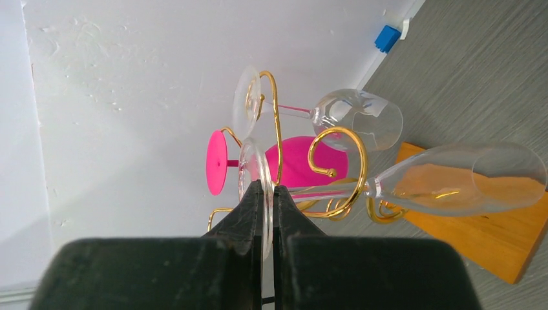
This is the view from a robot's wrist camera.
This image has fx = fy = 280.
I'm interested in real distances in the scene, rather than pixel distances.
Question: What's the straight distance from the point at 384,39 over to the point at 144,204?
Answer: 685 mm

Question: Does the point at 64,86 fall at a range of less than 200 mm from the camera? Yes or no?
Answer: no

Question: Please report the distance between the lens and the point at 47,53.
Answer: 414 mm

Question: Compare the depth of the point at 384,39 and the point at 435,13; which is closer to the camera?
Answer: the point at 435,13

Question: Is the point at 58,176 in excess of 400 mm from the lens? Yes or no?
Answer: yes

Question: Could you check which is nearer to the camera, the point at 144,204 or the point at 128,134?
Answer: the point at 128,134

